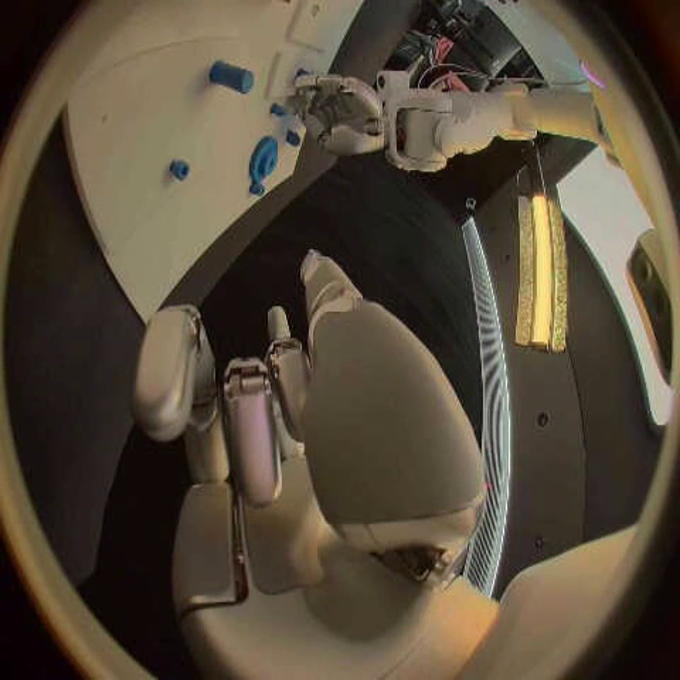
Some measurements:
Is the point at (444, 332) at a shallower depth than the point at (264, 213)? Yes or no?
no

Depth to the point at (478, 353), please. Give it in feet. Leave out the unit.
4.7

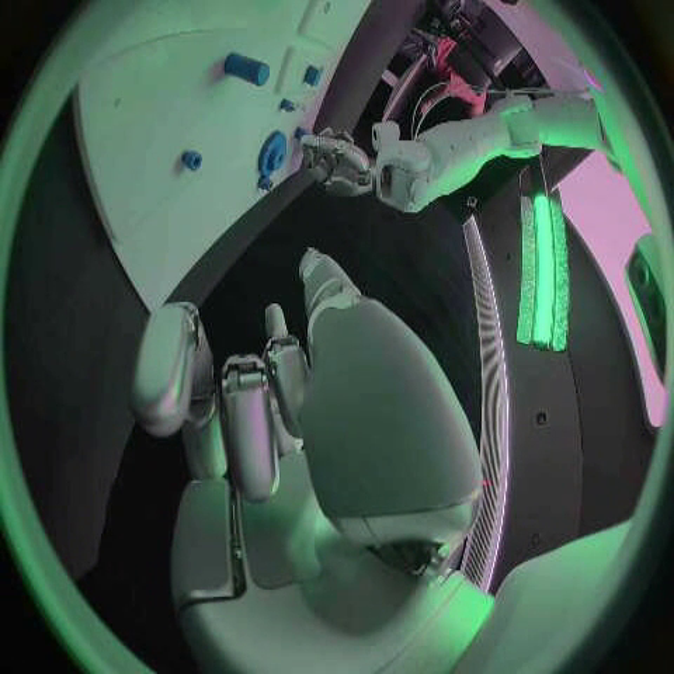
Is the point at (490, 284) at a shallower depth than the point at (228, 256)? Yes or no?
no

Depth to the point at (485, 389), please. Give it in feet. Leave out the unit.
4.0

